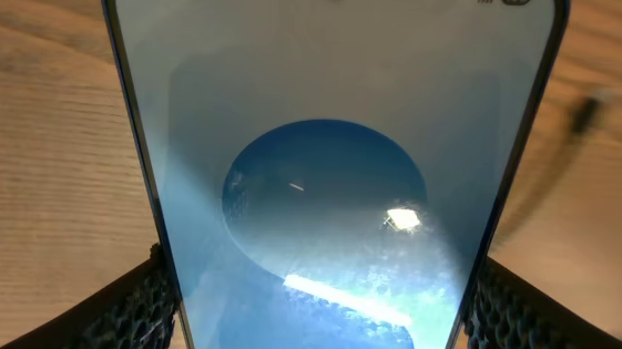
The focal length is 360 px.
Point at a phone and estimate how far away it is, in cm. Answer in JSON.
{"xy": [334, 71], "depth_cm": 6.0}
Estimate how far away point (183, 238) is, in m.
0.077
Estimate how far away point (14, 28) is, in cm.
14.2
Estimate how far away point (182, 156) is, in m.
0.069
